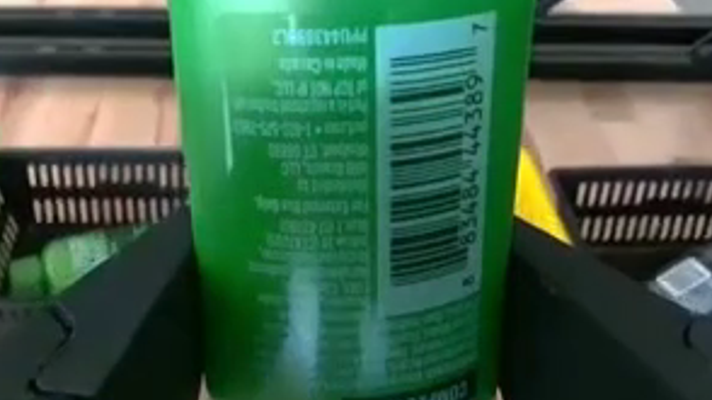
Estimate how far from the lens pixel (398, 139) is.
A) 2.5 cm B) 7.6 cm C) 4.4 cm
-> B)
Pixel (296, 115): more than 16 cm from the lens or not?
A) Yes B) No
-> B)
Tell me how much more distant pixel (688, 107) is than pixel (582, 309).
A) 16.4 cm B) 29.4 cm C) 52.6 cm
-> C)
How far away does pixel (214, 326) sit from the point where this was shot?
A) 9.0 cm B) 4.7 cm C) 17.0 cm
-> A)
Judge whether pixel (197, 98) lies more than 3.2 cm away from the camera.
A) Yes B) No
-> A)
For the log: distance between pixel (391, 372) and pixel (214, 326)?
A) 2.0 cm B) 3.5 cm
-> A)
How far do you reckon pixel (582, 309) is from pixel (398, 139)?
-> 2.5 cm
